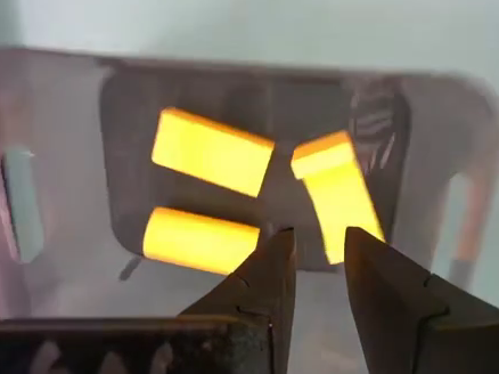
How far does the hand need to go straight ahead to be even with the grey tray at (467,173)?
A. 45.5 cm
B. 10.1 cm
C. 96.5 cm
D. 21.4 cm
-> B
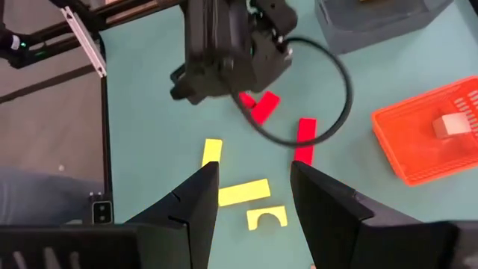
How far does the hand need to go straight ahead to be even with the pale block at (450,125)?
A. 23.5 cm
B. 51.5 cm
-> A
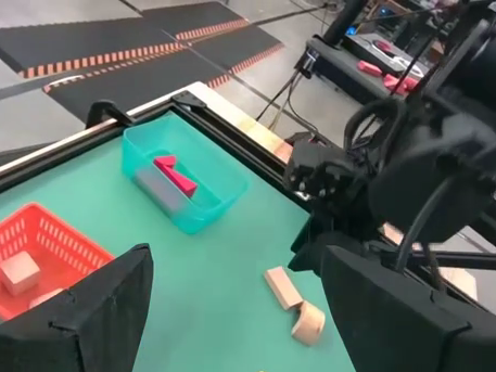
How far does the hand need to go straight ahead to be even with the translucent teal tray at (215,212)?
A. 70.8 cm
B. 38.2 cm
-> B
